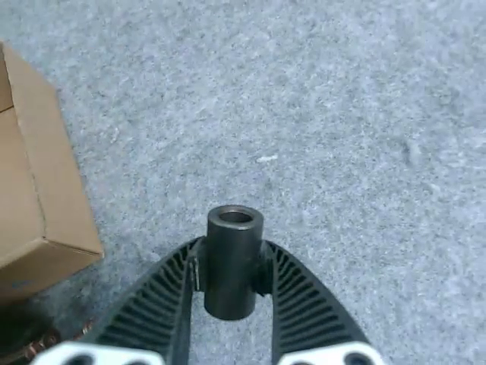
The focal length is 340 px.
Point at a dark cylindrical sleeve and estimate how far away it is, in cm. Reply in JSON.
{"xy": [231, 266], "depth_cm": 11.7}
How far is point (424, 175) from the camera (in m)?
0.200
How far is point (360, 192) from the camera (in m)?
0.203
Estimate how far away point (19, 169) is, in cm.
24.4
